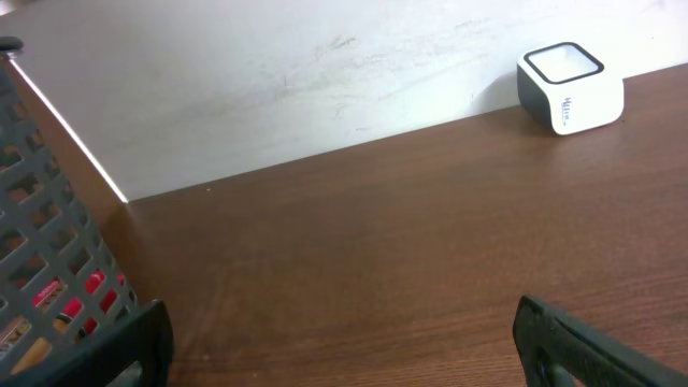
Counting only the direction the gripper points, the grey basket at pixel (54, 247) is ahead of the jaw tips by 5.7 inches.
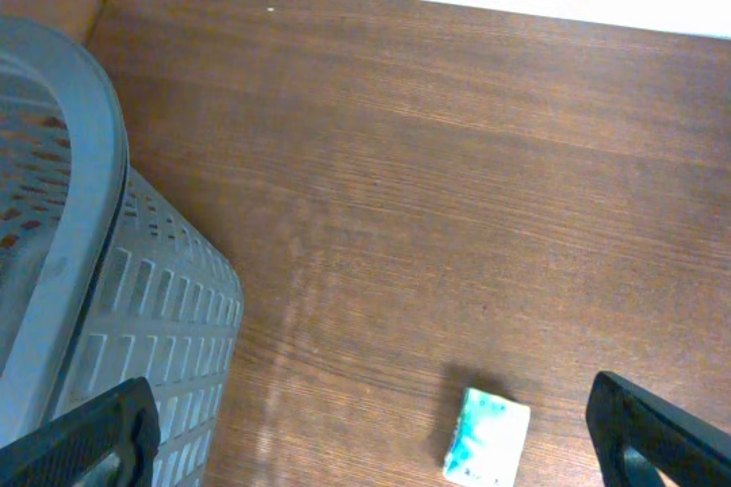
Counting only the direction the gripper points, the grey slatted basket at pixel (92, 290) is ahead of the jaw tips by 2.4 inches.
